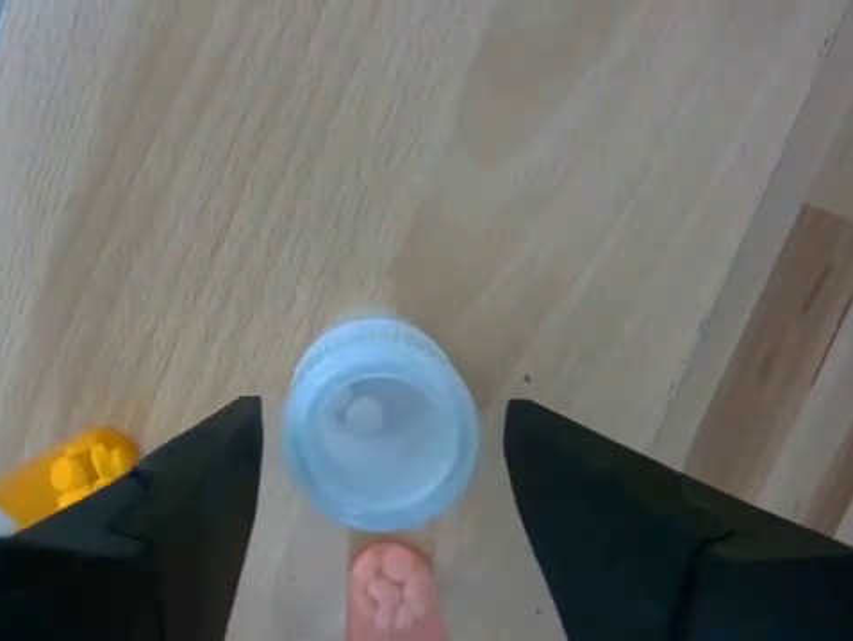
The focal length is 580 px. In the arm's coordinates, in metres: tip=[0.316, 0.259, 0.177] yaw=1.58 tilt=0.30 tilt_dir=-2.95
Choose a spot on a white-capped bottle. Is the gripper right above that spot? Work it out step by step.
White-capped bottle: at (379, 425)
Spot straight below the gripper: (396, 427)
Offset right in the image ≈ -0.004 m
Offset up in the image ≈ 0.005 m
Image right, in the arm's axes = (cos(yaw), sin(yaw)) = (cos(1.58), sin(1.58)) = (-0.009, 1.000)
Image up, in the arm's axes = (-sin(yaw), cos(yaw)) = (-1.000, -0.009)
Move = offset right × image right + offset up × image up = -0.004 × (-0.009, 1.000) + 0.005 × (-1.000, -0.009) = (-0.005, -0.004) m
Target = tip + move = (0.316, 0.259) + (-0.005, -0.004) = (0.311, 0.255) m
Length of the move = √((-0.005)² + (-0.004)²) = 0.006 m
Lined up (within 0.02 m)? 0.006 < 0.02, so yes
